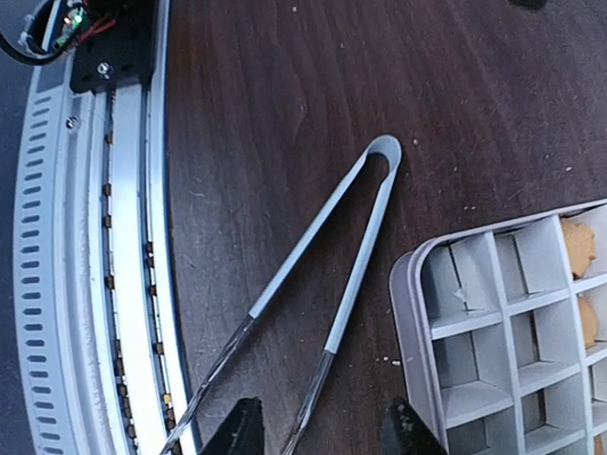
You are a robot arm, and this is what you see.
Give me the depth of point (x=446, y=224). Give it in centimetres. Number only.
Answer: 23.4
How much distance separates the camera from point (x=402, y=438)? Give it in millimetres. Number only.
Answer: 71
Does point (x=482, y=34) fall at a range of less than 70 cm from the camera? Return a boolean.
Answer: true
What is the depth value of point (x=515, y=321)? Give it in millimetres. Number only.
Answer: 213
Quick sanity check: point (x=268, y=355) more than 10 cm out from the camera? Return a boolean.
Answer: true
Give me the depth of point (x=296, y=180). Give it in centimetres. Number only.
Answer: 24.1
